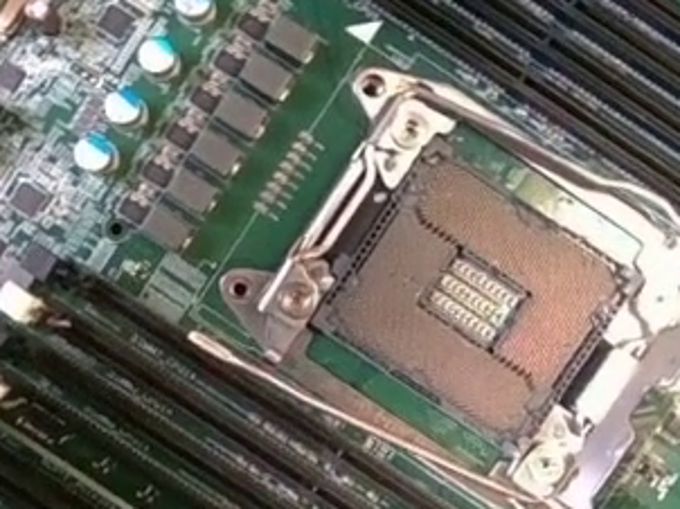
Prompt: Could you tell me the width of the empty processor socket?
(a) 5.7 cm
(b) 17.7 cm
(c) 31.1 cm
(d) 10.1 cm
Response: (a) 5.7 cm

